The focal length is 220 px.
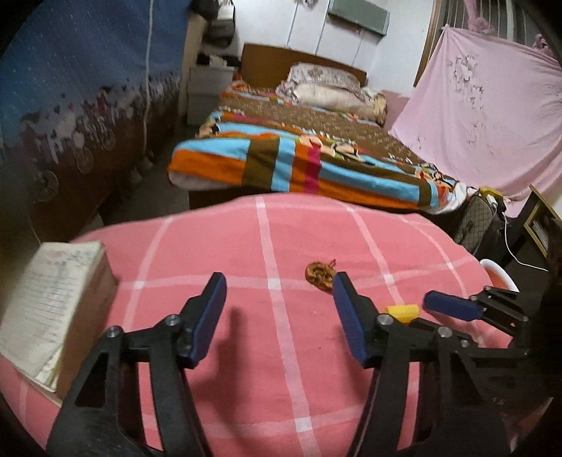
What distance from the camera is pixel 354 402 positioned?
0.092 metres

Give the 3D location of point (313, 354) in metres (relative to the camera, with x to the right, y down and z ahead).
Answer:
(0.023, 0.082, 0.118)

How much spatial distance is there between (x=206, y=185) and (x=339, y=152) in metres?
0.431

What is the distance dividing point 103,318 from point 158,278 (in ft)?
0.189

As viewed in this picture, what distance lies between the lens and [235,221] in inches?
8.04

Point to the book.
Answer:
(53, 299)

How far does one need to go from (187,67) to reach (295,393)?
212.8 cm

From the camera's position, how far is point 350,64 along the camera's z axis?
6.315 ft

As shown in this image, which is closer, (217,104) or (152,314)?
(152,314)

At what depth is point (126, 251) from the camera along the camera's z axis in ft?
0.546

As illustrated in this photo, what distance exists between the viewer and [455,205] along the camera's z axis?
66.4 cm

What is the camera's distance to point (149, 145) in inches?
40.38

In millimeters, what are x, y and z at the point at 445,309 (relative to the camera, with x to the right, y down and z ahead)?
(143, 72, 130)

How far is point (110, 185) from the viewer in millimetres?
689

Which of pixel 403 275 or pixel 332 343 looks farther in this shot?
pixel 403 275

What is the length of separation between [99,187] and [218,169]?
0.548 meters

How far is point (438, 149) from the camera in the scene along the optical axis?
1.147 m

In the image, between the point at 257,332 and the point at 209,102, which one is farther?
the point at 209,102
